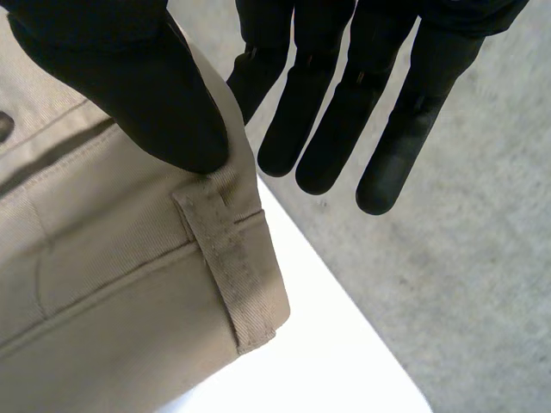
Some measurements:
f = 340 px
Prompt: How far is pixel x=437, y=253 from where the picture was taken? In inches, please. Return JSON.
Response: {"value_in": 23.0}

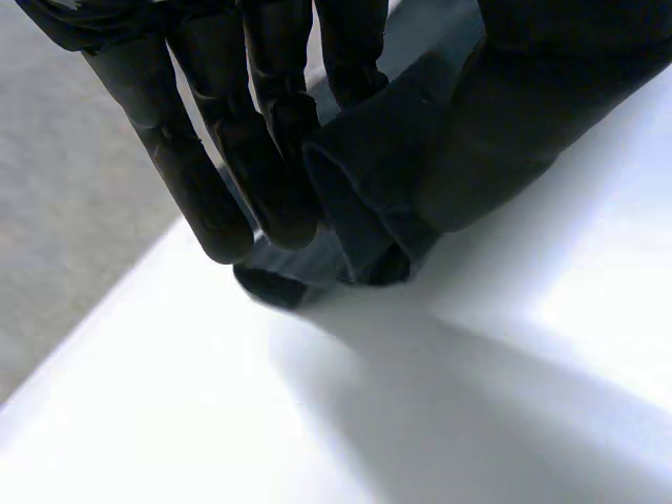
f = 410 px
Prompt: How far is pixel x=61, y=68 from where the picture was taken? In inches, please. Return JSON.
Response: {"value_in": 20.9}

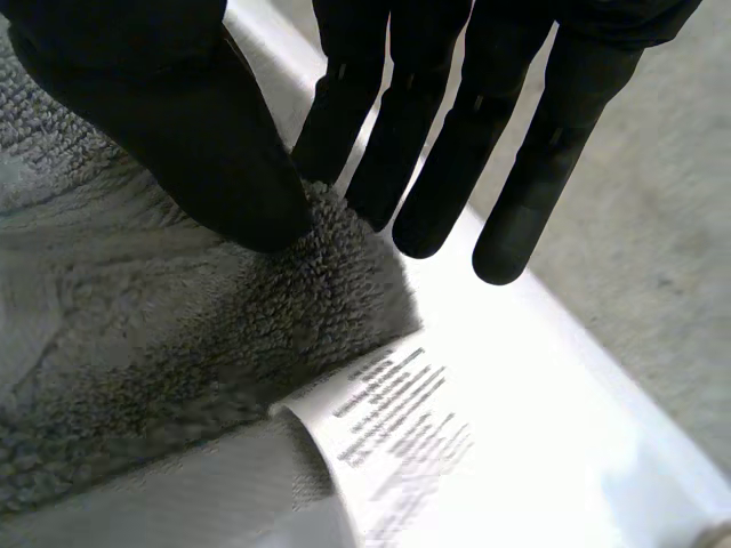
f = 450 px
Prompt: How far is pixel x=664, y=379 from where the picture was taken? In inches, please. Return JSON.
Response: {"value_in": 21.8}

